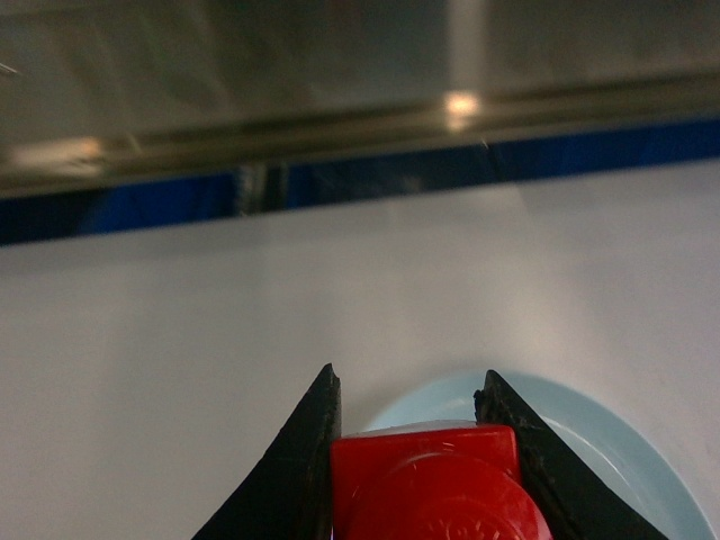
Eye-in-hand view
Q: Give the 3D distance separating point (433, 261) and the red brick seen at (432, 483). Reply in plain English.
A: The direct distance between point (433, 261) and the red brick seen at (432, 483) works out to 24.6 centimetres.
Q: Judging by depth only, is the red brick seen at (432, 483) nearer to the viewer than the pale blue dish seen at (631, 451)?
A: yep
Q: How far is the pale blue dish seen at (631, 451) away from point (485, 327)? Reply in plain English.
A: The vector from the pale blue dish seen at (631, 451) to point (485, 327) has a length of 9.7 centimetres.
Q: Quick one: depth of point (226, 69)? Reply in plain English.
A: Measured from the camera, point (226, 69) is 22.9 centimetres away.
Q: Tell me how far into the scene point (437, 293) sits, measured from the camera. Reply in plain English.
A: Point (437, 293) has a depth from the camera of 29.3 centimetres.
